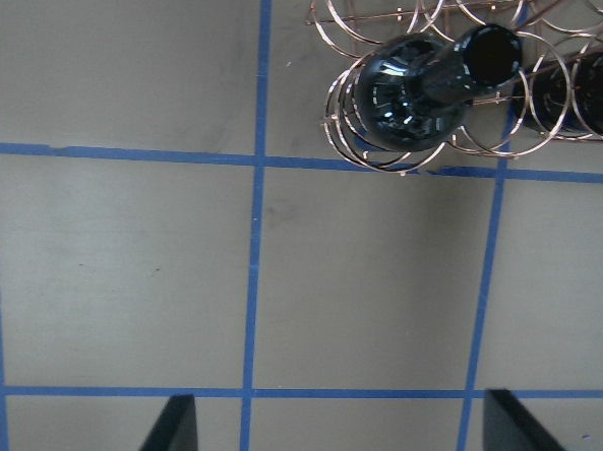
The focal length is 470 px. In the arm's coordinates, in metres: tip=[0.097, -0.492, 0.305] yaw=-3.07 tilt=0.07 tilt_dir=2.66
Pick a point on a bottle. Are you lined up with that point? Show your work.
Bottle: at (417, 86)
Where the gripper would land: (294, 248)
Offset right in the picture ≈ 0.059 m
Offset up in the picture ≈ 0.121 m
Picture right, in the arm's axes = (cos(yaw), sin(yaw)) = (cos(-3.07), sin(-3.07)) = (-0.997, -0.072)
Picture up, in the arm's axes = (-sin(yaw), cos(yaw)) = (0.072, -0.997)
Move = offset right * picture right + offset up * picture up = 0.059 * (-0.997, -0.072) + 0.121 * (0.072, -0.997) = (-0.050, -0.125) m
Target = tip + move = (0.097, -0.492) + (-0.050, -0.125) = (0.047, -0.617) m
Length of the move = sqrt((-0.050)^2 + (-0.125)^2) = 0.135 m
Lined up (within 0.02 m)? 0.135 >= 0.02, so no
